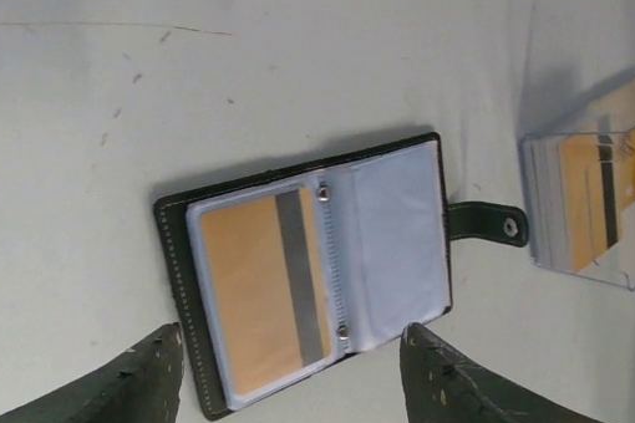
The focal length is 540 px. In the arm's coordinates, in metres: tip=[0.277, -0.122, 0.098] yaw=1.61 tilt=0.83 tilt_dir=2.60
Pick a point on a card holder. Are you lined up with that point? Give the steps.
Card holder: at (308, 244)
Going straight down, the gripper lands at: (186, 281)
Gap right in the picture ~ 0.057 m
Gap up in the picture ~ 0.010 m
Picture right, in the arm's axes = (cos(yaw), sin(yaw)) = (cos(1.61), sin(1.61)) = (-0.039, 0.999)
Picture up, in the arm's axes = (-sin(yaw), cos(yaw)) = (-0.999, -0.039)
Move = gap right * picture right + gap up * picture up = 0.057 * (-0.039, 0.999) + 0.010 * (-0.999, -0.039) = (-0.012, 0.057) m
New position = tip + move = (0.277, -0.122) + (-0.012, 0.057) = (0.265, -0.065) m
Distance to move = sqrt((-0.012)**2 + 0.057**2) = 0.058 m
Lined up (within 0.02 m)? 0.058 >= 0.02, so no
